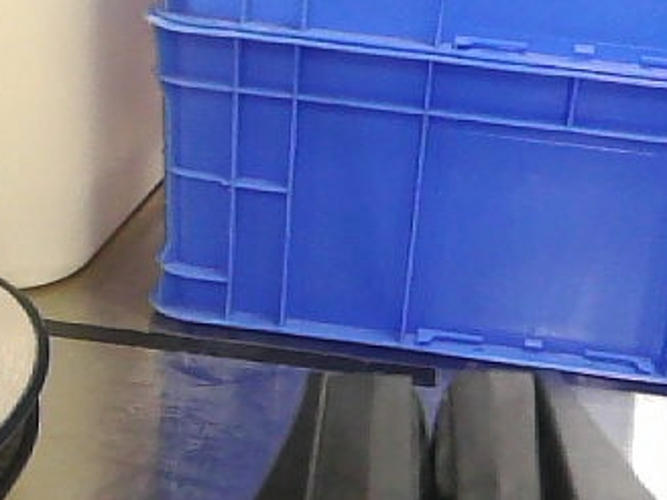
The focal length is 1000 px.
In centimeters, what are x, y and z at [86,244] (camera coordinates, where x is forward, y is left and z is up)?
(60.3, 14.3, 0.4)

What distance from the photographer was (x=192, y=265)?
54.7 cm

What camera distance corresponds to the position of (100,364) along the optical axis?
1.699ft

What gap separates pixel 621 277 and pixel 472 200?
87 millimetres

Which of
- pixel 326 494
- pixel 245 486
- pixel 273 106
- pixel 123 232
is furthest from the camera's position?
pixel 123 232

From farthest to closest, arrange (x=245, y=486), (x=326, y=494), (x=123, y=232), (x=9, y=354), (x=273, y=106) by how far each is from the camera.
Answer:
(x=123, y=232) > (x=273, y=106) > (x=245, y=486) > (x=9, y=354) > (x=326, y=494)

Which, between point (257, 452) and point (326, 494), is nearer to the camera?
point (326, 494)

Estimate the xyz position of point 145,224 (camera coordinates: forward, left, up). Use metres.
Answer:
(0.665, 0.121, 0.017)

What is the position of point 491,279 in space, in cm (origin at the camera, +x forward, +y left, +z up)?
(52.3, -8.3, -1.6)

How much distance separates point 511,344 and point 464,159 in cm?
10.7

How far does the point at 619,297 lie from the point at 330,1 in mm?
213

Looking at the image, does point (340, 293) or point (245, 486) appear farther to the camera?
point (340, 293)

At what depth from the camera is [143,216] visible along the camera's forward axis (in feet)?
2.221

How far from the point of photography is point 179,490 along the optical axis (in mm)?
436

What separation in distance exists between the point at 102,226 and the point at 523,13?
0.957ft

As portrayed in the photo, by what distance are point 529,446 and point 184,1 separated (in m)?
0.430

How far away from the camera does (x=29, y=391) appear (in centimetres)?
36.3

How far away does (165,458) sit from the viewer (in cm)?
45.6

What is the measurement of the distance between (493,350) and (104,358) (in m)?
0.199

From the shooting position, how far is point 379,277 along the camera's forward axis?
533mm

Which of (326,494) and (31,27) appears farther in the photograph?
(31,27)

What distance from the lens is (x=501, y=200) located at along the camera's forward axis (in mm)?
505

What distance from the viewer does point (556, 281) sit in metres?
0.518
